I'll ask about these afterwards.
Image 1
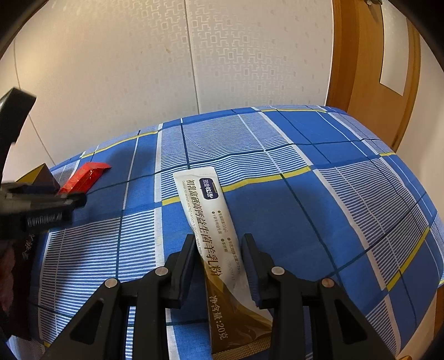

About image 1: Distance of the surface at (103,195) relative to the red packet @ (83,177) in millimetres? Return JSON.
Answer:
{"value_mm": 53}
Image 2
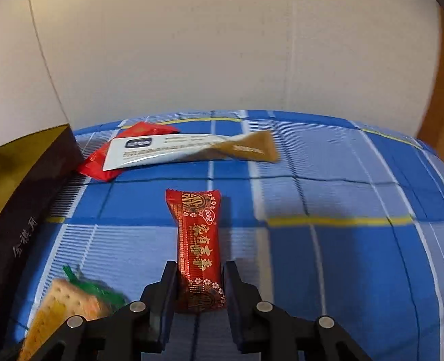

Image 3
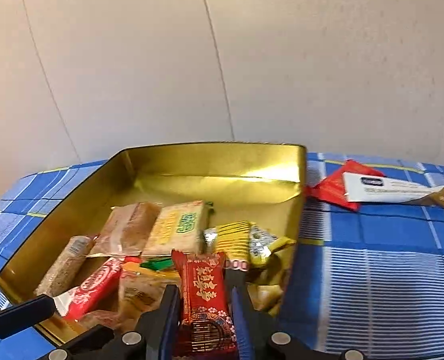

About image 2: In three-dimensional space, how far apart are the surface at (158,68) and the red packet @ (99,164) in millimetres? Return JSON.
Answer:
{"value_mm": 175}
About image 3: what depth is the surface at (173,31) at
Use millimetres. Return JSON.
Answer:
{"value_mm": 348}
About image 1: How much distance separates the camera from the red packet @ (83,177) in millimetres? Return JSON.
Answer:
{"value_mm": 202}
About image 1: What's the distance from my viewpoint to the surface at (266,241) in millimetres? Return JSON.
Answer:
{"value_mm": 144}
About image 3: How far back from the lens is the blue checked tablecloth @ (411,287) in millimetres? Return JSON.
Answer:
{"value_mm": 150}
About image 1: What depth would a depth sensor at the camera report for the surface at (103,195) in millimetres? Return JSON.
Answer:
{"value_mm": 202}
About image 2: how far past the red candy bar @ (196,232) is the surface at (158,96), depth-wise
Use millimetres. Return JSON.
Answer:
{"value_mm": 188}
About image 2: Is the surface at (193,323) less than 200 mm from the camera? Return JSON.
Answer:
{"value": true}
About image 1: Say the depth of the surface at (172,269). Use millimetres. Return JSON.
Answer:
{"value_mm": 82}
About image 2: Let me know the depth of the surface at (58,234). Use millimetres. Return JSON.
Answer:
{"value_mm": 143}
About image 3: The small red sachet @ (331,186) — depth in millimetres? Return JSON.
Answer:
{"value_mm": 266}
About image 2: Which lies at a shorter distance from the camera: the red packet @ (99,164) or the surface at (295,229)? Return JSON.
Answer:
{"value": "surface at (295,229)"}
